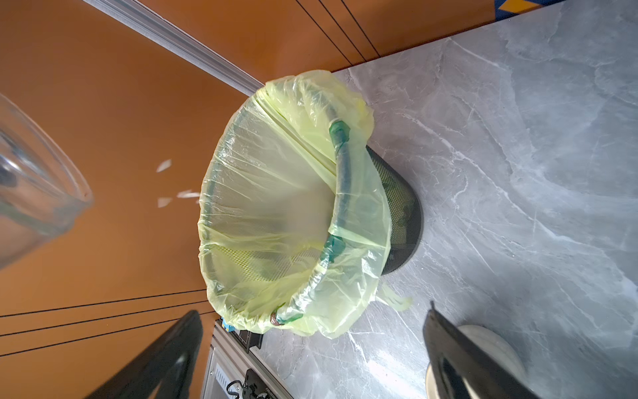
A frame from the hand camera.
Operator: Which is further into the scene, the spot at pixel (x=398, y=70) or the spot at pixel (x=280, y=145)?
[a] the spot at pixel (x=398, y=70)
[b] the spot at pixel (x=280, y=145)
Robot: [a] the spot at pixel (x=398, y=70)
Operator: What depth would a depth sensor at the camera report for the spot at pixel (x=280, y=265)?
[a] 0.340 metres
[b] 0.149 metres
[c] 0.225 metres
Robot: [a] 0.340 metres
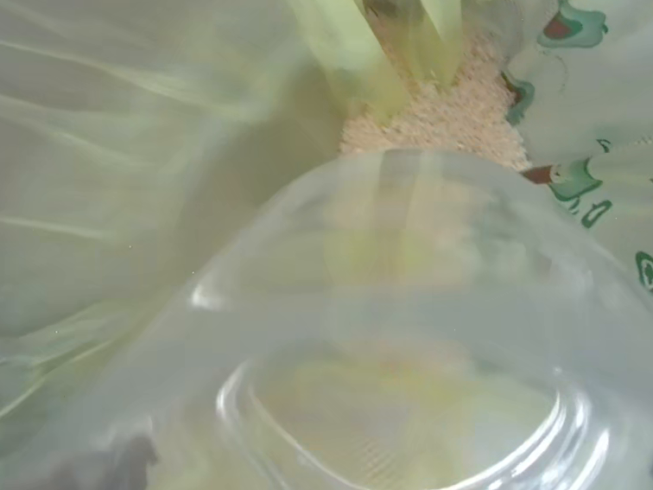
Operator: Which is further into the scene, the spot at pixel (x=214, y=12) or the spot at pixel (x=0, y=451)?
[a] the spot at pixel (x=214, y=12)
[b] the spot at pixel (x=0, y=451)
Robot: [a] the spot at pixel (x=214, y=12)
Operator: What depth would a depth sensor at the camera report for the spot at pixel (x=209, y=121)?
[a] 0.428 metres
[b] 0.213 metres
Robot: [b] 0.213 metres
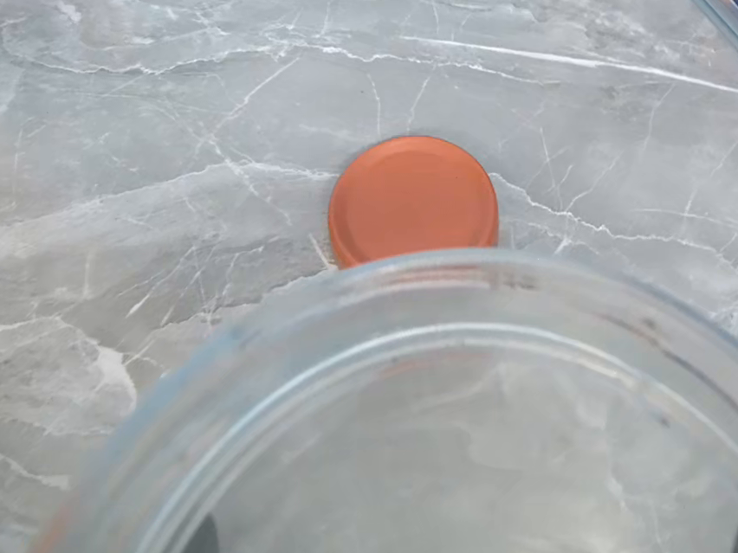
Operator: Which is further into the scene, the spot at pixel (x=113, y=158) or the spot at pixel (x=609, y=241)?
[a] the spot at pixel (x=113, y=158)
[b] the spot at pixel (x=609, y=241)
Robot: [a] the spot at pixel (x=113, y=158)
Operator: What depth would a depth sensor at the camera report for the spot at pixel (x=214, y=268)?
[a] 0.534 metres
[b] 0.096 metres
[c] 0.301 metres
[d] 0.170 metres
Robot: [c] 0.301 metres
